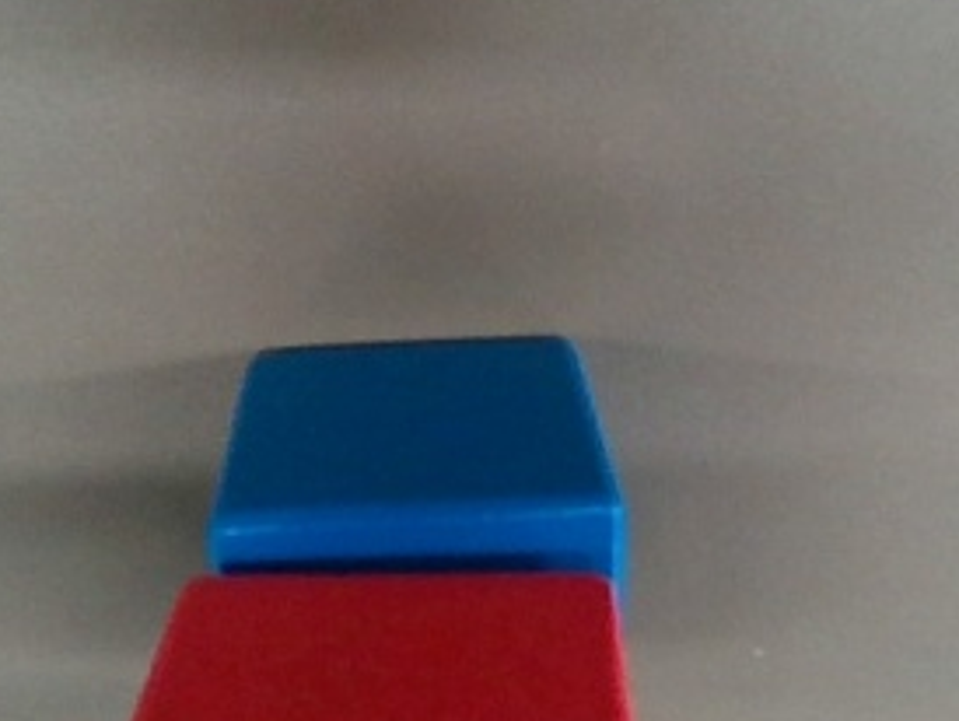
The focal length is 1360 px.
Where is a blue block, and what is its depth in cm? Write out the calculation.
Location: (425, 453)
Endpoints: (230, 452), (611, 458)
Size in pixels = sqrt((611 - 230)**2 + (458 - 452)**2) = 381 px
True size ~ 4.9 cm
Depth = focal length * true size / size in pixels = 1360 * 4.9 / 381 = 17.5 cm
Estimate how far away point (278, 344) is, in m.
0.202
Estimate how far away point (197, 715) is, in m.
0.138
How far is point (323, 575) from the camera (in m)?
0.162
